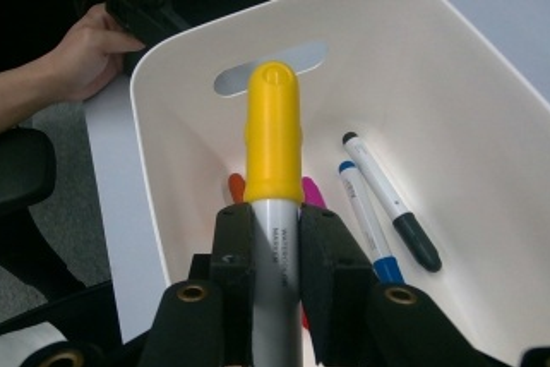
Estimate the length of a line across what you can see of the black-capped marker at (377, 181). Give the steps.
Physical size ≈ 13.2 cm
Opposite edges: (346, 134), (436, 269)
Apparent size = √((436 - 346)² + (269 - 134)²) = 162 px
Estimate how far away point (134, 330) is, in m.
0.29
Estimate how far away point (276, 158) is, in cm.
11.0
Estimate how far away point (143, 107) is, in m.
0.21
